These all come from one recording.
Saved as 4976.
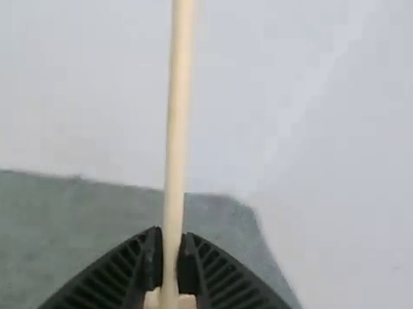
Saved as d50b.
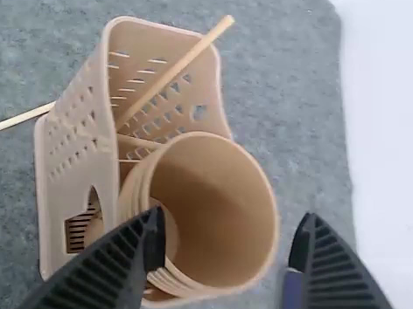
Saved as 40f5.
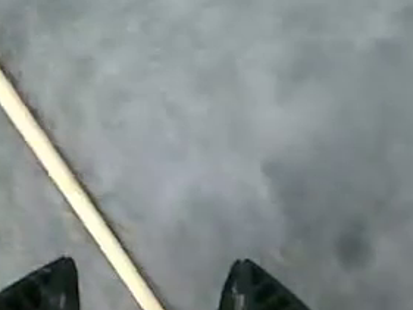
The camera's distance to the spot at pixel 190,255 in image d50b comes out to ten inches.
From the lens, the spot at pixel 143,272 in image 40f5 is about nine inches away.
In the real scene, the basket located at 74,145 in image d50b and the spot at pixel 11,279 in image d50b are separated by five inches, point to point.
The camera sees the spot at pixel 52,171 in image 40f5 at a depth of eight inches.
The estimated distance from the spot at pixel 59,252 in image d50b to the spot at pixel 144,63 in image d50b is six inches.
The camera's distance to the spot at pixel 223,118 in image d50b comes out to ten inches.
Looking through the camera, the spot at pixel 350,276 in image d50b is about four inches away.
